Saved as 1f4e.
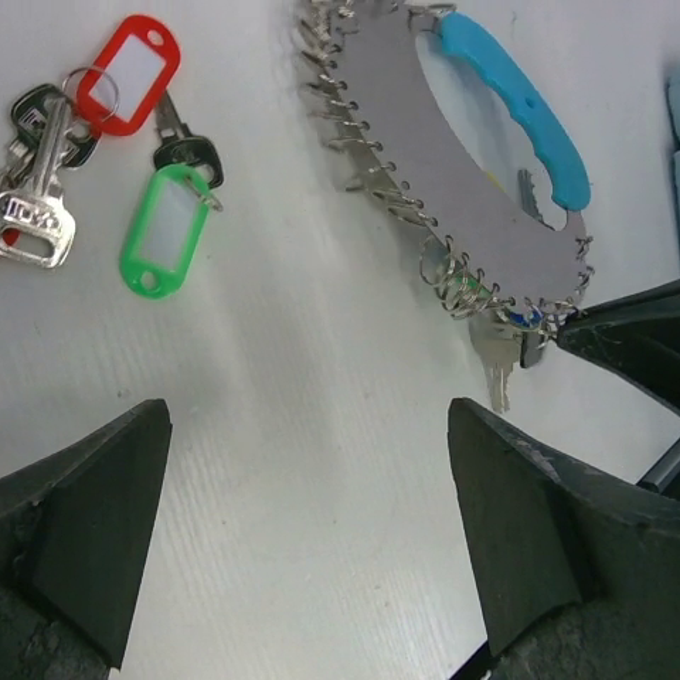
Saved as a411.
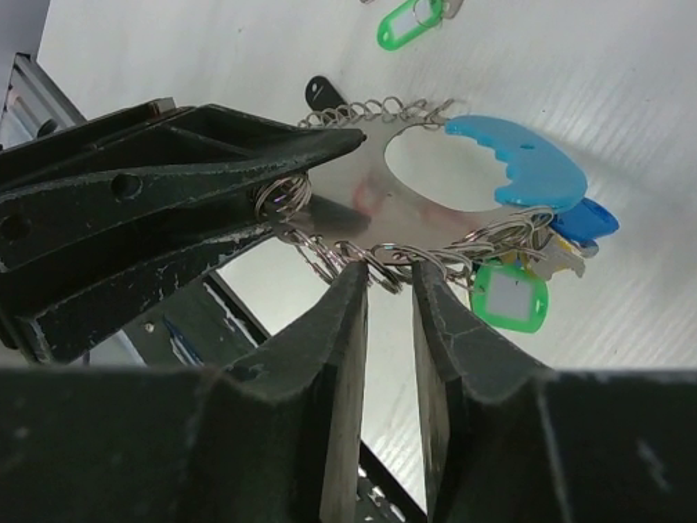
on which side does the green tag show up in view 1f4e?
Left.

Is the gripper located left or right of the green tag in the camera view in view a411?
Left.

